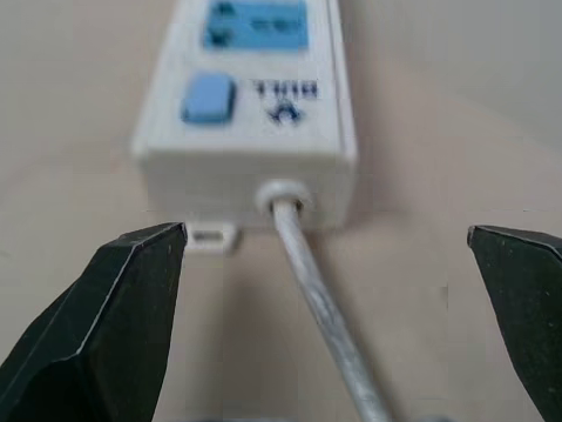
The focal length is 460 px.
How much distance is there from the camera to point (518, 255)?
0.08 m

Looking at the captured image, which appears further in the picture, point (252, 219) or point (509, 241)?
point (252, 219)

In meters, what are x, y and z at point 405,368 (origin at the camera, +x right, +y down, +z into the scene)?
(0.031, 0.039, 0.114)

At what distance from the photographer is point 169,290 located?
0.09 meters

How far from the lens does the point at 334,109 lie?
12.5 cm

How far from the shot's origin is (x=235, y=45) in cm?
13.9

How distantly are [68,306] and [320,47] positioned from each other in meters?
0.11

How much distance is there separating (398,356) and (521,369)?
3.5cm

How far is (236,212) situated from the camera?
0.14 m

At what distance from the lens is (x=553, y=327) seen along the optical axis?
0.244 feet

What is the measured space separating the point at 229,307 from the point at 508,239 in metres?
0.07

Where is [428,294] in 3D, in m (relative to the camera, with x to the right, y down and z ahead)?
(0.041, 0.023, 0.127)

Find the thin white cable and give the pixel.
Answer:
[323,309]

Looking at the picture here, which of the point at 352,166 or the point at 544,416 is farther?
the point at 352,166

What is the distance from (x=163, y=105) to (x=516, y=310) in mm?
96

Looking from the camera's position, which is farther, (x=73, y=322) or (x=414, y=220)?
(x=414, y=220)

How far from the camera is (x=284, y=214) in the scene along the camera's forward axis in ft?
0.41

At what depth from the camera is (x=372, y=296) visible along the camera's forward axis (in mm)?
127
